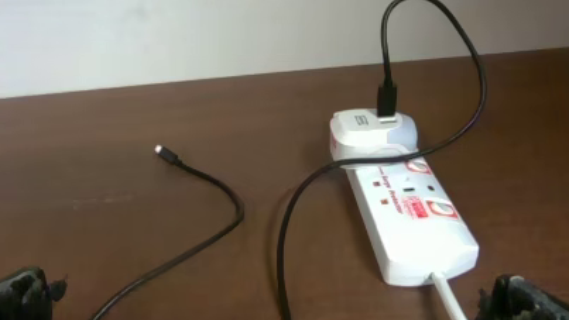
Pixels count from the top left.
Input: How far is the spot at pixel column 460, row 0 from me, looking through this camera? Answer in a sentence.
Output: I'd estimate 23.4 in.
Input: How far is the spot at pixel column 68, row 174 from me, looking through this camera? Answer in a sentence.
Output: I'd estimate 17.3 in.
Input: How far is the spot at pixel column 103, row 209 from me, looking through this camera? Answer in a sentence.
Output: I'd estimate 15.4 in.
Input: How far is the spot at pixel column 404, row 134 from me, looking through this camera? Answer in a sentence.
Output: I'd estimate 14.7 in.
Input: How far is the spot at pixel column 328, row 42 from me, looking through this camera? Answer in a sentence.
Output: I'd estimate 23.9 in.
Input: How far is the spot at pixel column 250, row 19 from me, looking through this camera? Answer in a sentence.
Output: I'd estimate 22.7 in.
